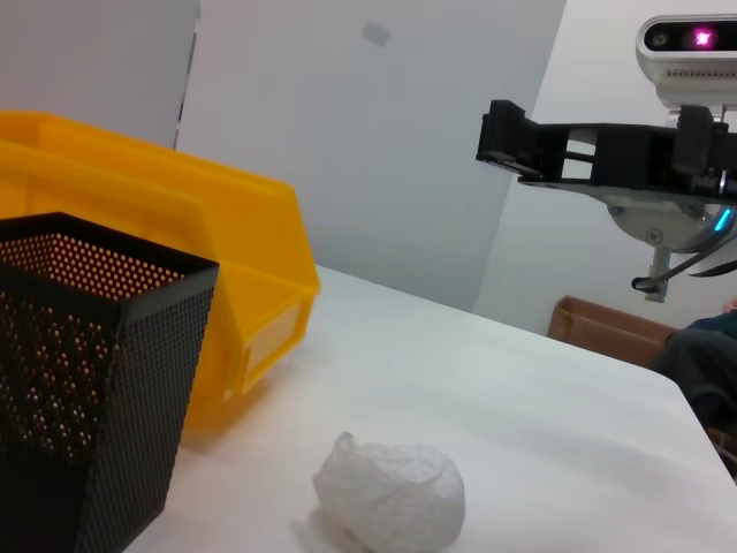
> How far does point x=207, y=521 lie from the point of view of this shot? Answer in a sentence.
In this image, the depth of point x=207, y=521 is roughly 29.7 centimeters.
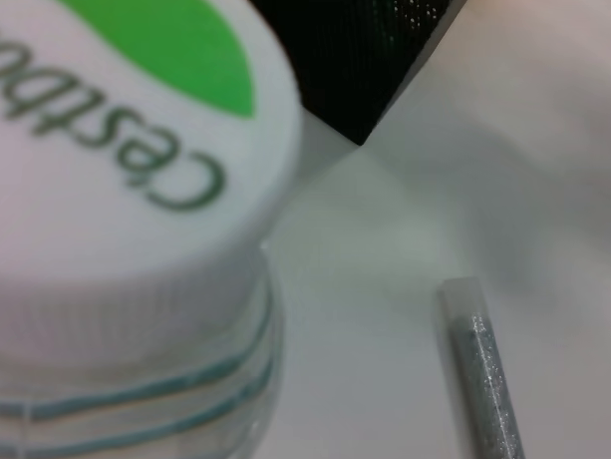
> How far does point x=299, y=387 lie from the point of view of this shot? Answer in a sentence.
In this image, the depth of point x=299, y=387 is roughly 21.4 centimeters.
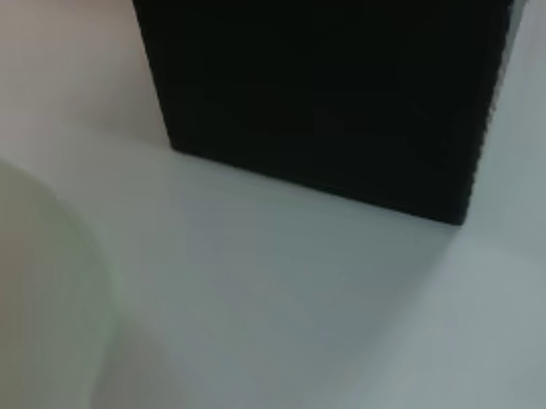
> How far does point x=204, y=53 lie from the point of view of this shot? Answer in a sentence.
In this image, the depth of point x=204, y=53 is roughly 24.2 centimeters.
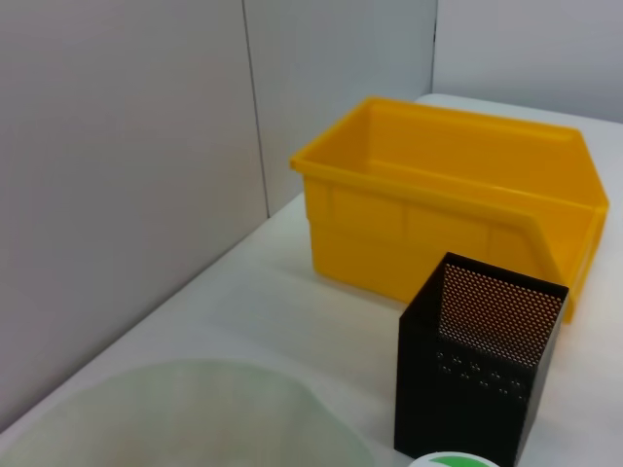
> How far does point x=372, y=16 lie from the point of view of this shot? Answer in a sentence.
In this image, the depth of point x=372, y=16 is roughly 67.6 centimeters.
